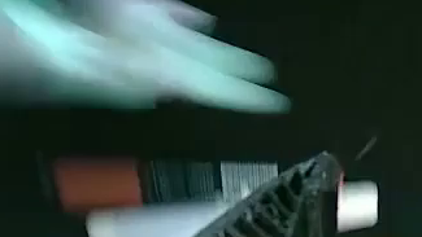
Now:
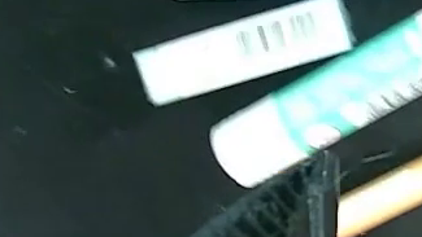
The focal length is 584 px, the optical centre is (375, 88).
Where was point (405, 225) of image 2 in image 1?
out of view
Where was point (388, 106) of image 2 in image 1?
out of view
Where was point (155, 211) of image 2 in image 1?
out of view
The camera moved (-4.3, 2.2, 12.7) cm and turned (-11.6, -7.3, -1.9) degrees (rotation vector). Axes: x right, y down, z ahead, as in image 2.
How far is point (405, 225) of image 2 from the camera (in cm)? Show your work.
In image 1: out of view, so can't triangulate
Estimated depth: about 18.9 cm
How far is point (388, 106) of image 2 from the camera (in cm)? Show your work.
In image 1: out of view, so can't triangulate
Estimated depth: about 17.5 cm
